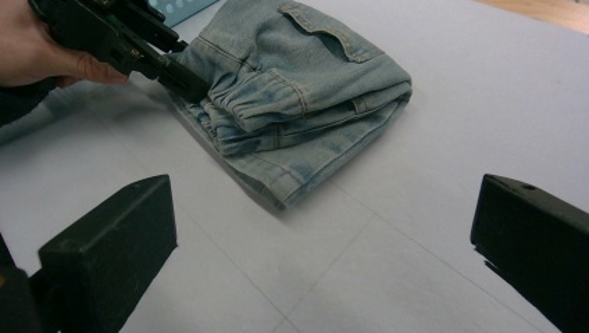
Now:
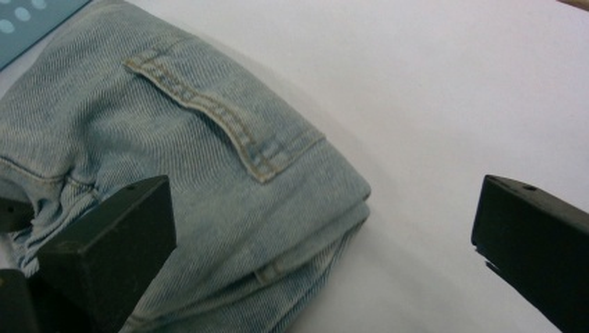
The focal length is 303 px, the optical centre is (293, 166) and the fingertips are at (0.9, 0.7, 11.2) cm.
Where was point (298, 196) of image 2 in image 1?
[378, 69]
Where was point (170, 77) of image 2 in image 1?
[301, 17]
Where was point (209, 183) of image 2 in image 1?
[324, 68]
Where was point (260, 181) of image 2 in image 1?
[357, 61]
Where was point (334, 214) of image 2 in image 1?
[396, 79]
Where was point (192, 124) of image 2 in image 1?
[314, 40]
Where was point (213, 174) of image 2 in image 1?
[326, 64]
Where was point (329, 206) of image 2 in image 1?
[394, 75]
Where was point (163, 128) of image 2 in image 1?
[298, 41]
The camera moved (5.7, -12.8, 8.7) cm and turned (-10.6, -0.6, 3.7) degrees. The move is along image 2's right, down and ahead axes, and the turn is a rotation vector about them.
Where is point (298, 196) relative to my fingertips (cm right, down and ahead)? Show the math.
Match in image 1: (378, 69)
Lens distortion: small
With the camera's turn undone = (378, 69) rotated by (10.6, 0.6, -3.7) degrees = (380, -4)
Parallax in y = -4 - 196 = -200 px
Pixels from centre = -4 - 166 = -170 px
Depth = (focal length · move down - pixels from centre · move ahead) / parallax = (303 · (-12.8) - (-170) · 8.7) / (-200) = (-3878.4 - (-1479)) / (-200) = -2399.4 / (-200) = 12.0 cm
Right of the camera = (x - centre x) · depth / focal length = (298 - 293) · 12.0 / 303 = 0.2 cm
Down from the camera = (y - centre y) · depth / focal length = (196 - 166) · 12.0 / 303 = 1.2 cm
Offset = (right, down, depth) - fingertips = (0.2, 1.2, 12.0) - (0.9, 0.7, 11.2) = (-0.7, 0.5, 0.8) cm
Between the fingers? maybe
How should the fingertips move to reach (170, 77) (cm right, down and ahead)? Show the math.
Match in image 1: (301, 17)
Lens distortion: small
With the camera's turn undone = (301, 17) rotated by (10.6, 0.6, -3.7) degrees = (293, -61)
Parallax in y = -61 - 77 = -138 px
Pixels from centre = -61 - 166 = -227 px
Depth = (focal length · move down - pixels from centre · move ahead) / parallax = (303 · (-12.8) - (-227) · 8.7) / (-138) = (-3878.4 - (-1974.9)) / (-138) = -1903.5 / (-138) = 13.8 cm
Right of the camera = (x - centre x) · depth / focal length = (170 - 293) · 13.8 / 303 = -5.6 cm
Down from the camera = (y - centre y) · depth / focal length = (77 - 166) · 13.8 / 303 = -4.1 cm
Offset = (right, down, depth) - fingertips = (-5.6, -4.1, 13.8) - (0.9, 0.7, 11.2) = (-6.5, -4.8, 2.6) cm
Between the fingers? no
